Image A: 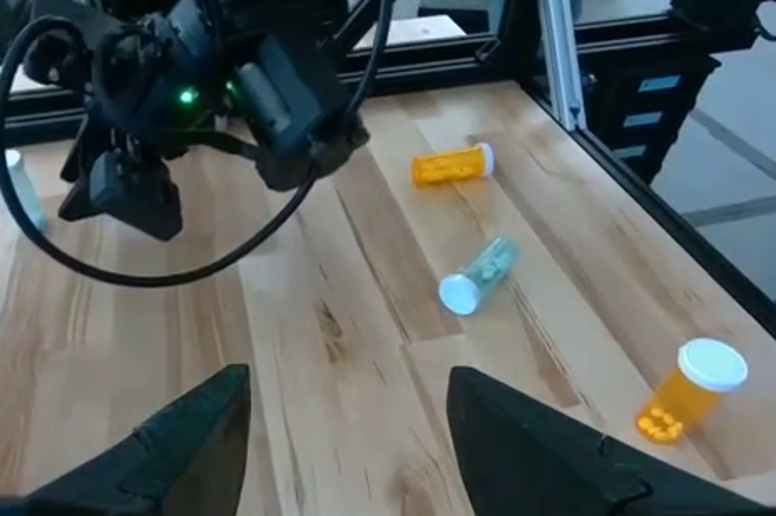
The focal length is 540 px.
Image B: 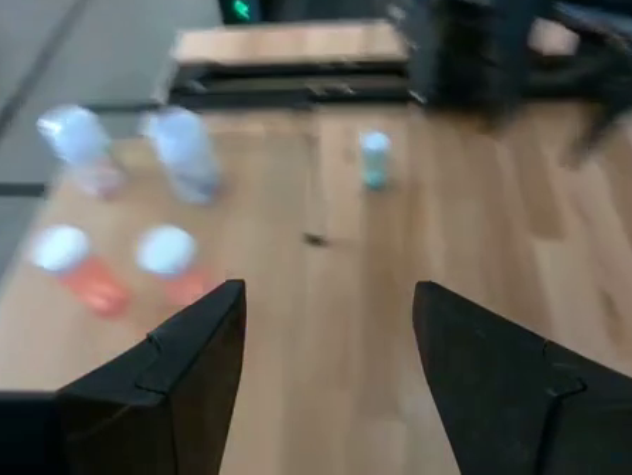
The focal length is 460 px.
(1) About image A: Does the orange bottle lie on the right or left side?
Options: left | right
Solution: right
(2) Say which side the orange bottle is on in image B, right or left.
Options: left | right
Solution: left
